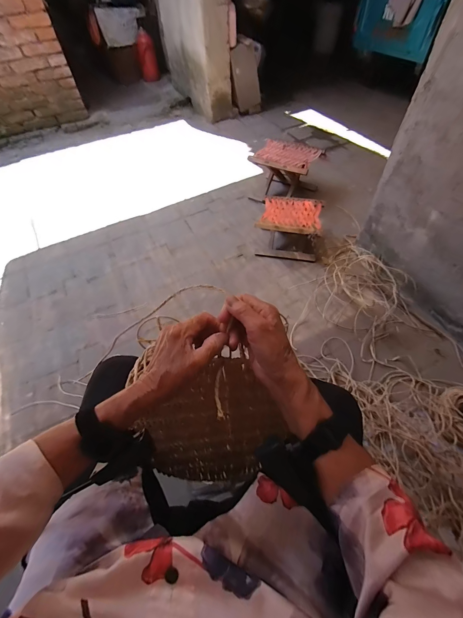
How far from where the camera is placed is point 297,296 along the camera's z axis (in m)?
1.220

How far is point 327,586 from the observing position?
1.077ft

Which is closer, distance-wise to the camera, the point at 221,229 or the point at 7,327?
the point at 7,327

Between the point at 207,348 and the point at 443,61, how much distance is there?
104.0 cm

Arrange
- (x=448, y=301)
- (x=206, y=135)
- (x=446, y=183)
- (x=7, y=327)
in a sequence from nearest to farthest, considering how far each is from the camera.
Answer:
(x=446, y=183), (x=448, y=301), (x=7, y=327), (x=206, y=135)

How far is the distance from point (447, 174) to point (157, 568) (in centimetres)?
116.5

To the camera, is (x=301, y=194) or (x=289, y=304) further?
(x=301, y=194)

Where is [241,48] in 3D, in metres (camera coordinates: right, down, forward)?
(0.072, -1.910, 2.057)

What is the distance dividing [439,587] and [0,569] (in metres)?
0.380

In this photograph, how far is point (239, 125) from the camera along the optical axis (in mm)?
2295

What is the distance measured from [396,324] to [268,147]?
114.2 cm

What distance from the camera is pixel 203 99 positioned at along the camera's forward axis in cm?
216.7

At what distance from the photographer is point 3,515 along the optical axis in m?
0.244

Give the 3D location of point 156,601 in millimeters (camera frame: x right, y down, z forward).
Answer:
(-68, 265, 254)

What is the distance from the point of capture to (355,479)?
275 mm

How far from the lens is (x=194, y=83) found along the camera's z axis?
7.178 ft

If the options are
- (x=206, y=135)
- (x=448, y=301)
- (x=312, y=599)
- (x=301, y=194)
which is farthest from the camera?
(x=206, y=135)

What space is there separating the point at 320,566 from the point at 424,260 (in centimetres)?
106.5

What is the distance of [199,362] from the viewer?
0.324 m

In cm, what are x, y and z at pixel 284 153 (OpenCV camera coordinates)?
(28.0, -82.7, 149.0)

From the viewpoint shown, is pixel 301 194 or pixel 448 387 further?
pixel 301 194

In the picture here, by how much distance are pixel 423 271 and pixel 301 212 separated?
54.5cm

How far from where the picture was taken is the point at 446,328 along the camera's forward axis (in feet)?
3.525
